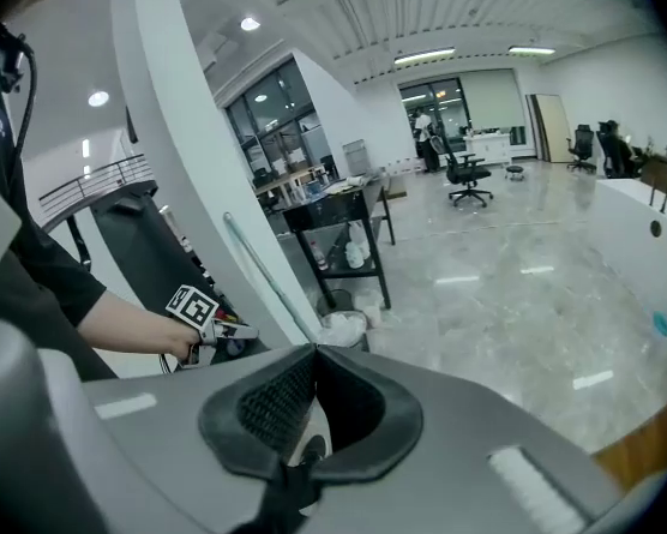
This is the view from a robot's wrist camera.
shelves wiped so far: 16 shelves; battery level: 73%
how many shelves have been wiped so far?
16 shelves
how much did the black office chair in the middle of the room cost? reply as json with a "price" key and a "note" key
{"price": null, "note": "can't tell the price from a photo"}
If you measured straight from the spot at <262, 268> to the point at <431, 112> with a ruler, what would you get? Use metres. Leave out the unit.
5.80
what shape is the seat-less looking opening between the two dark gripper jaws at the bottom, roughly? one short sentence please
it's roughly a pointed oval, coming to a tip at the top.
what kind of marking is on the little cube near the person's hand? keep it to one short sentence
it has a blocky black and white pattern, like a square tracking marker.
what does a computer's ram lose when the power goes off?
the data stored in it
